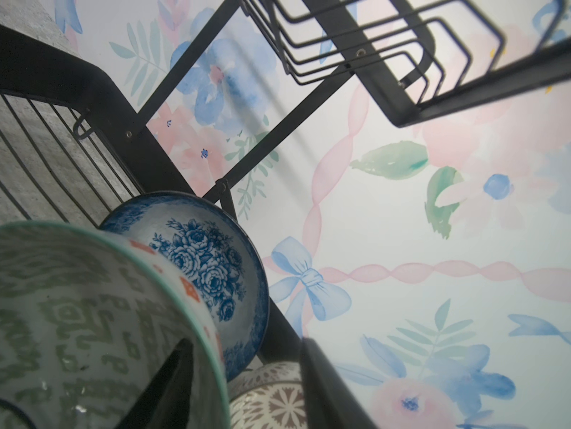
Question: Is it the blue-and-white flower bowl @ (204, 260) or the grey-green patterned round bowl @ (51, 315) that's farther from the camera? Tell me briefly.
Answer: My answer is the blue-and-white flower bowl.

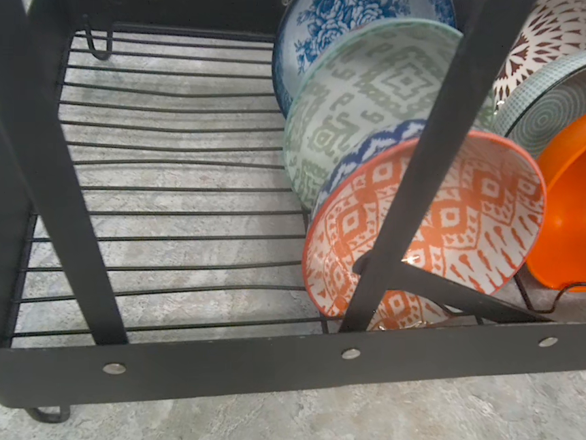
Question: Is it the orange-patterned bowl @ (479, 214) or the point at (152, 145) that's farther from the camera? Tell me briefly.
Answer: My answer is the point at (152, 145).

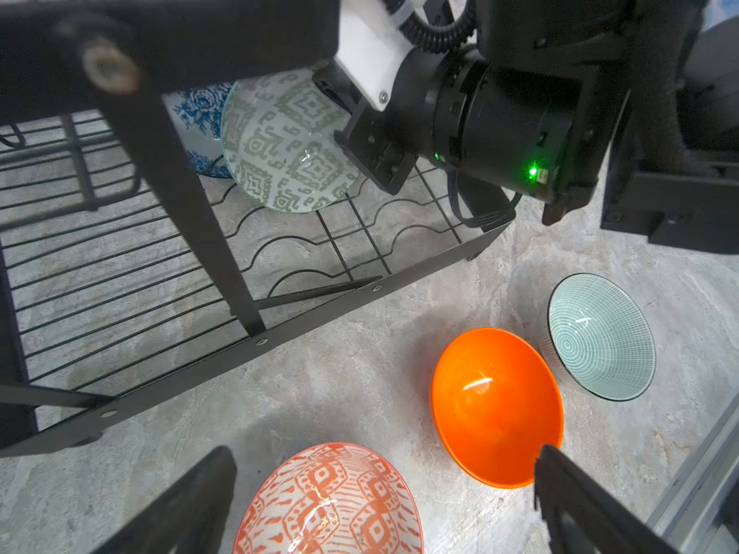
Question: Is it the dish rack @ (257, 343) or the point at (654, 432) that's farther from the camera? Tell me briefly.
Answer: My answer is the point at (654, 432).

